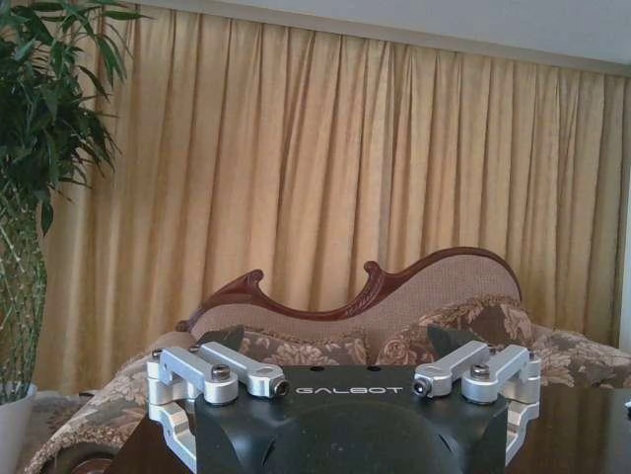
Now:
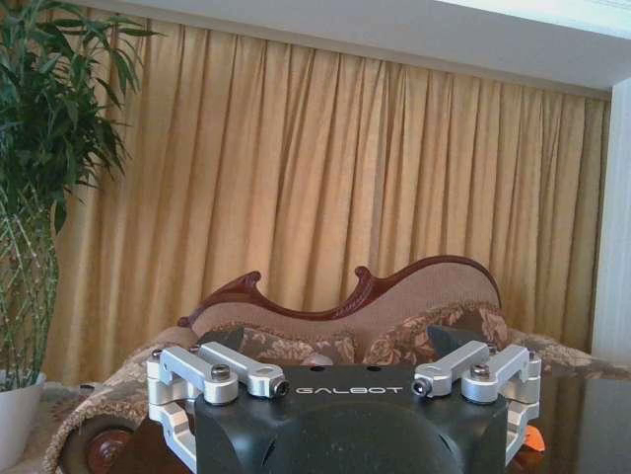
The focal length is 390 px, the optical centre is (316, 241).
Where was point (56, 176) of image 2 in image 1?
[40, 173]
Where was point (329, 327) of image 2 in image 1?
[338, 327]
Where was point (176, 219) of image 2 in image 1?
[173, 217]
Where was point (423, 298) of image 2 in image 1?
[438, 294]
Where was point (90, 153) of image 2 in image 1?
[77, 148]
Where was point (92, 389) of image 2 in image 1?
[91, 397]
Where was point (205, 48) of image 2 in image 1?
[198, 34]
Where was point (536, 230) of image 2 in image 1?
[555, 217]
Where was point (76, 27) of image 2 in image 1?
[55, 12]
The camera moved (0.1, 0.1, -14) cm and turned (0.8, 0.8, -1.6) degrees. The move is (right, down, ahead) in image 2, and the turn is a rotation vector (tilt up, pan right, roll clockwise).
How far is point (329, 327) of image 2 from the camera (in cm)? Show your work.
Same point in image 1: (338, 327)
Lens distortion: small
Without the rotation = (338, 327) rotated by (-0.8, -0.8, 1.6) degrees = (330, 333)
Shift in y = 333 - 327 = 6 px, too small to triangulate
Depth by eye ≈ 193.9 cm
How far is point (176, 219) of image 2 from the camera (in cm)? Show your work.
Same point in image 1: (173, 217)
Lens distortion: small
Without the rotation = (173, 217) rotated by (-0.8, -0.8, 1.6) degrees = (168, 218)
Shift in x = 168 - 176 = -8 px, too small to triangulate
Depth by eye ≈ 243.2 cm
